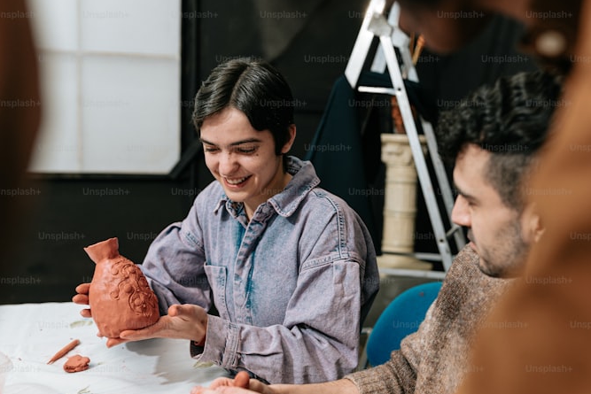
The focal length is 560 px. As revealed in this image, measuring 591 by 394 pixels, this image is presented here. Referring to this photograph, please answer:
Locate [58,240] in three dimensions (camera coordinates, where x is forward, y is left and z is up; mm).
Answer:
(1111, 455, -84)

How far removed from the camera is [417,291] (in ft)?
3.50

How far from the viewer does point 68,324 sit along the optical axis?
1.00m

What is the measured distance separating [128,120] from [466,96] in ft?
2.29

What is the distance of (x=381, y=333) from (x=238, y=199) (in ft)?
1.25

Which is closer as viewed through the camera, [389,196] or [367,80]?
[367,80]

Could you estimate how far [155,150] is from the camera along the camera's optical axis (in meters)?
1.44

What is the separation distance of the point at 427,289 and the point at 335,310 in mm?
263

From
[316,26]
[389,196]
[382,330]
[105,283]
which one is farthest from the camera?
[389,196]

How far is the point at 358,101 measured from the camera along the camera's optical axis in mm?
1273

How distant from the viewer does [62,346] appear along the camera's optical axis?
2.96ft

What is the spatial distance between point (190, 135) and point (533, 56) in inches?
70.6

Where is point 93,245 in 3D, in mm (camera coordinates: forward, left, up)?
(801, 280, -68)

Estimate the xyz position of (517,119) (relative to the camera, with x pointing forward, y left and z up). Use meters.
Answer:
(0.69, -0.28, 0.10)

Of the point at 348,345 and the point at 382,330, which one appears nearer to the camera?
the point at 348,345

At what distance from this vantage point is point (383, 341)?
1.08 metres

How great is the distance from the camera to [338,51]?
71cm

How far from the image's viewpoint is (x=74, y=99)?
327mm

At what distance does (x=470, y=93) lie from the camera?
72 centimetres

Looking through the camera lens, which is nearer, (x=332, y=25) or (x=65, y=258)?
(x=332, y=25)

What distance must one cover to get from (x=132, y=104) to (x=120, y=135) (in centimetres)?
50

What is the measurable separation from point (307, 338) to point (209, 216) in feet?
1.15

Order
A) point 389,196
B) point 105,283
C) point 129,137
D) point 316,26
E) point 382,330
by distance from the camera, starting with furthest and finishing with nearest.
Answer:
point 389,196 → point 129,137 → point 382,330 → point 105,283 → point 316,26
